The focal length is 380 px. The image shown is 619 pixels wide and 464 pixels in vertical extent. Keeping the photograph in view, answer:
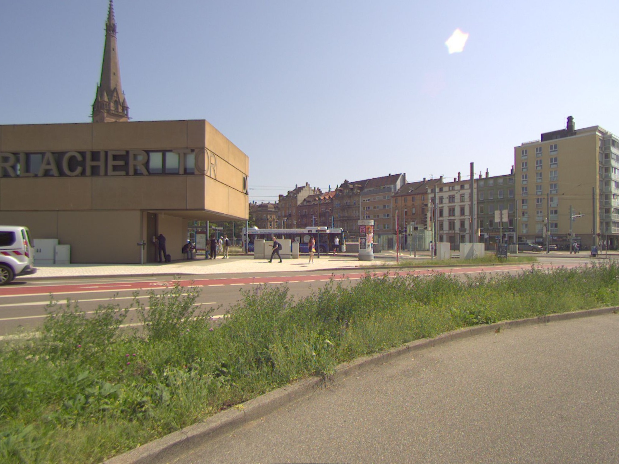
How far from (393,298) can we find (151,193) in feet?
59.0

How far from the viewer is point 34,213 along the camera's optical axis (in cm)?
2125

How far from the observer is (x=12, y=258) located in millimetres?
11790

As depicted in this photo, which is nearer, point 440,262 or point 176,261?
point 176,261

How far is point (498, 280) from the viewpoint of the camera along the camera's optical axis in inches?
341

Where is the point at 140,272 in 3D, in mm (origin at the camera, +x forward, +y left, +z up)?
(15833, 6997, -1617)

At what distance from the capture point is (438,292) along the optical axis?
7029 millimetres

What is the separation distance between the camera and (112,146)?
20981 millimetres

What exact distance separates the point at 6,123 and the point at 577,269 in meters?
27.6

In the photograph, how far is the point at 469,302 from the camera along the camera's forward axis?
6.23 metres

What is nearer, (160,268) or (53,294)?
(53,294)

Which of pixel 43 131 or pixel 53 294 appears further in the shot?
pixel 43 131

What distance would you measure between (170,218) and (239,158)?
651cm

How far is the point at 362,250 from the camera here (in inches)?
1068

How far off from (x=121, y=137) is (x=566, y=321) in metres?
21.5

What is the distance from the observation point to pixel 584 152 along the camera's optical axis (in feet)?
252

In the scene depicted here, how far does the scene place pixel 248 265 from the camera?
66.0 feet

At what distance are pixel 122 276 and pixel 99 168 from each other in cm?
965

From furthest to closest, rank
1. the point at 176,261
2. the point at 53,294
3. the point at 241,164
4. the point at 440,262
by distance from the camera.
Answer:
the point at 241,164
the point at 440,262
the point at 176,261
the point at 53,294

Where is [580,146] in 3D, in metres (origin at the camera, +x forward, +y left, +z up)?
(77.03, -55.18, 16.65)

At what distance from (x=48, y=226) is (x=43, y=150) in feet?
13.2

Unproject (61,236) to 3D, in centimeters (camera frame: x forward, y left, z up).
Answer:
(2110, 1364, -24)

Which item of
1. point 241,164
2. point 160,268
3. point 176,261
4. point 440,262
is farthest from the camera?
point 241,164
